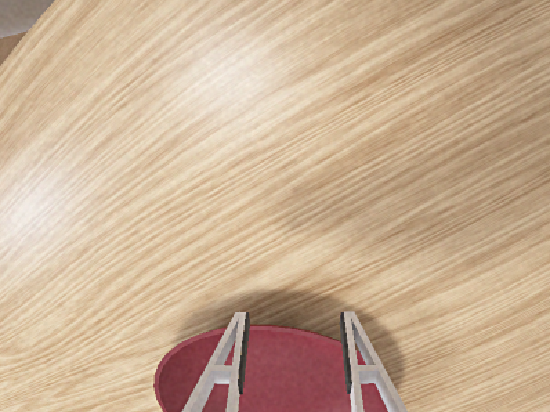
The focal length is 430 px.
Only counting the approach direction, the bowl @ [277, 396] is forward of the fingertip plane by 0.047 meters.
The axial distance from the jaws to pixel [125, 132] is 0.061 meters.
For the fingers to line up with the bowl, the hand should shift 0.011 meters to the left.
Measured left/right from the fingertips, pixel [125, 132] sits 0.077 meters to the left.
